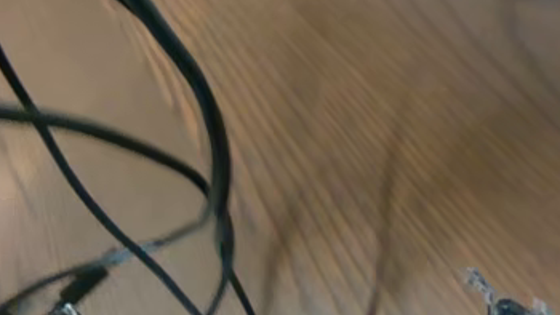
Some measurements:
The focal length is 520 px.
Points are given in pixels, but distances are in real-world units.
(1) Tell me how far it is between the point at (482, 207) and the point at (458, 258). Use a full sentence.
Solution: A string stretched from the point at (482, 207) to the point at (458, 258) would measure 3.5cm.
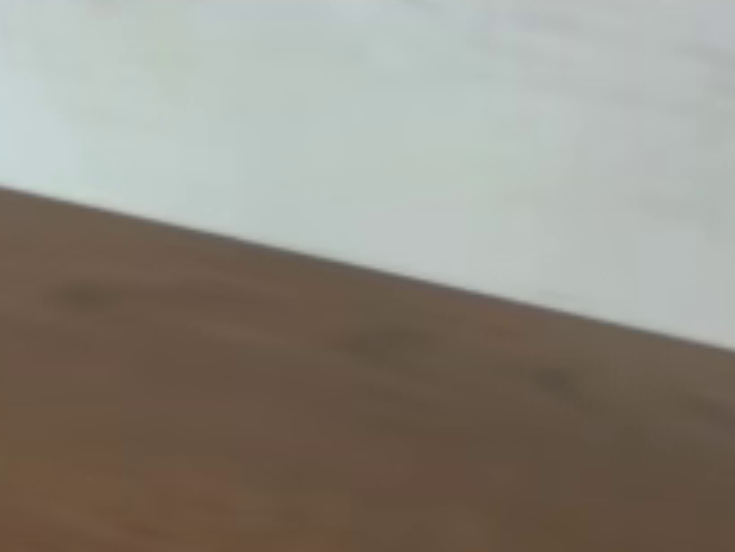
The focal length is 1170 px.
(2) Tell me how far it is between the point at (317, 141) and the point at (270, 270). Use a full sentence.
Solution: A string stretched from the point at (317, 141) to the point at (270, 270) would measure 7.0cm.
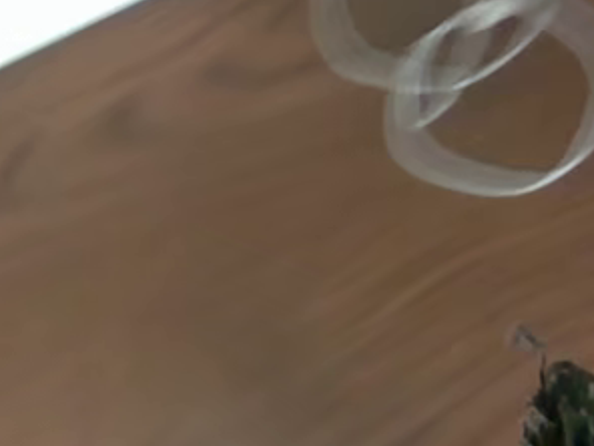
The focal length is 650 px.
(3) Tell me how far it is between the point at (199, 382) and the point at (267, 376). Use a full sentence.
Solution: A string stretched from the point at (199, 382) to the point at (267, 376) would measure 3.8cm.
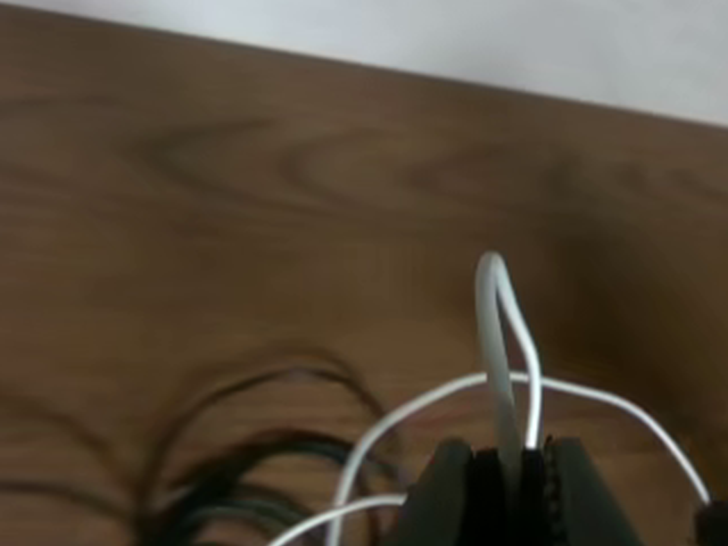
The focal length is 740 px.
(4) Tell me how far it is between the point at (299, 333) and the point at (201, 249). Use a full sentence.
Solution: A string stretched from the point at (299, 333) to the point at (201, 249) would measure 8.3cm.
